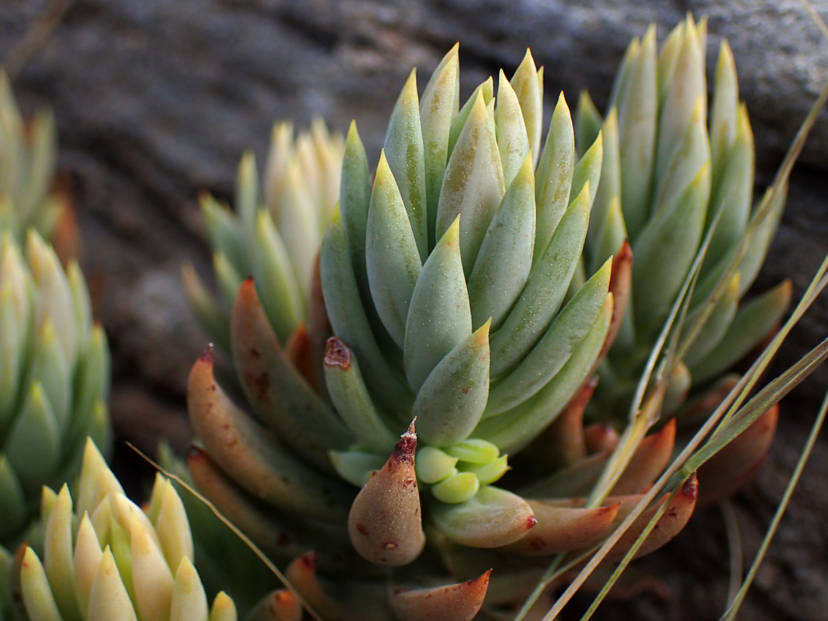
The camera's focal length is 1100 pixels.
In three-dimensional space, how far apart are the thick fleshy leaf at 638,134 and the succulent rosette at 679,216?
1.1 centimeters
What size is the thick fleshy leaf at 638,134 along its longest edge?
2.1 centimeters
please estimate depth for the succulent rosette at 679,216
10.3 centimeters
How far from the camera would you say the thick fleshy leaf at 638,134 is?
10.9 centimeters
